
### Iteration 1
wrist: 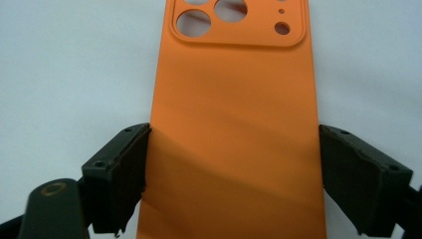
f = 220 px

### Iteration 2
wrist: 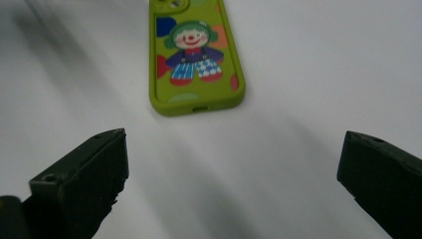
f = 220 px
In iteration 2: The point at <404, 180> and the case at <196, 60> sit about 0.153 m from each other.
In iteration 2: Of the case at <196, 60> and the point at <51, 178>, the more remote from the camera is the case at <196, 60>.
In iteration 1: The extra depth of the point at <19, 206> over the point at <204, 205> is 0.031 m.
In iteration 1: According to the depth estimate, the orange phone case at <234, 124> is 0.084 m from the camera.
